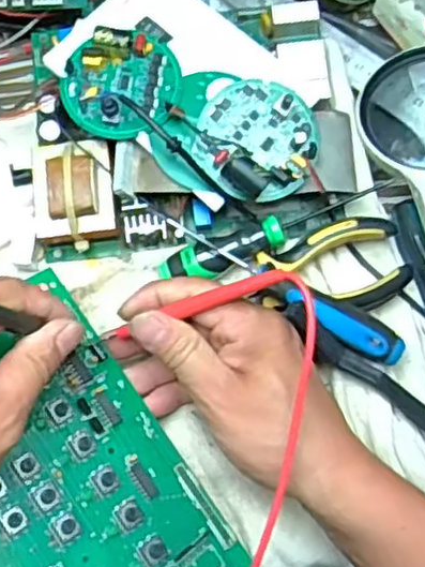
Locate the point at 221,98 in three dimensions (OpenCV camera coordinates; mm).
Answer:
(5, -109, 429)

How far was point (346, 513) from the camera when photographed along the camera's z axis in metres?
0.36

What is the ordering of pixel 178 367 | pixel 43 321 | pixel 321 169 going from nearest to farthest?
pixel 43 321 < pixel 178 367 < pixel 321 169

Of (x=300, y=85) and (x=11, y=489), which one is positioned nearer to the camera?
(x=11, y=489)

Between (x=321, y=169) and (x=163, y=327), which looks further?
(x=321, y=169)

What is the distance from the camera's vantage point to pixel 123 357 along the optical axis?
408 mm

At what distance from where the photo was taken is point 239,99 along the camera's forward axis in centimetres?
42.8

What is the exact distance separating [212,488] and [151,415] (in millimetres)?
55

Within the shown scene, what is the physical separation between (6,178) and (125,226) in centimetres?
9.4

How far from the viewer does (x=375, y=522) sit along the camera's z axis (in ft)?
1.17

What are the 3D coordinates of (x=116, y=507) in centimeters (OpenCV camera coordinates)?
(-4.9, 11.5, 37.6)

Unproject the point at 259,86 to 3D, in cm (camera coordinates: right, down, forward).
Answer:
(2.8, -11.6, 43.0)

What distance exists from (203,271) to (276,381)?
0.10 m

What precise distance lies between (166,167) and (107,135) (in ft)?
0.13

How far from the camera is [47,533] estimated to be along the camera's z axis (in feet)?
1.18

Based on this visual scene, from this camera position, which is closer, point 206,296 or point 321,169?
point 206,296

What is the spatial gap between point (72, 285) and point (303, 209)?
15.1 centimetres

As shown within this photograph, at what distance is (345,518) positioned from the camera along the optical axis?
0.36 metres

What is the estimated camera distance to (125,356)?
1.338ft

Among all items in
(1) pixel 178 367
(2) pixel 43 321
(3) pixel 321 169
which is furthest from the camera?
(3) pixel 321 169

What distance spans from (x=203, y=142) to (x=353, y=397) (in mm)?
170

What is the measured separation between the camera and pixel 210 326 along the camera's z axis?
37.9 centimetres

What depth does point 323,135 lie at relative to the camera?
0.43 meters
